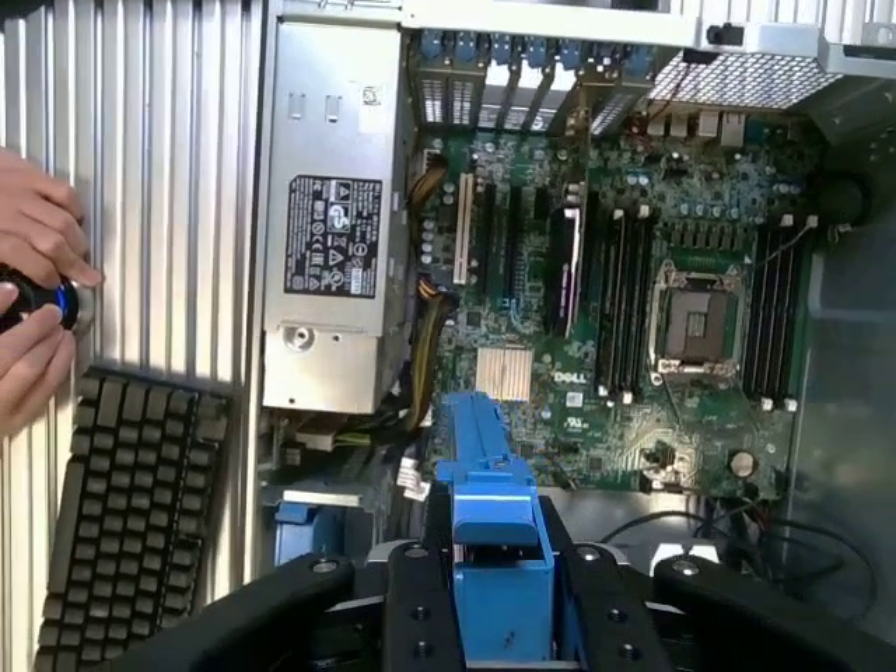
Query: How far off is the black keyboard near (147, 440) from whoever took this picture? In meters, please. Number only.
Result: 0.448
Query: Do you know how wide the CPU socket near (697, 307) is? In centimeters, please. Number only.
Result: 7.9
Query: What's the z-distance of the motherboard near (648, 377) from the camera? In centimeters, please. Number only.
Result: 45.7
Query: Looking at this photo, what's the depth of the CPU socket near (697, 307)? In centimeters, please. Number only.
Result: 45.1
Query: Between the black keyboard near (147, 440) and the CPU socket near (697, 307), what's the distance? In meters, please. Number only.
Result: 0.464
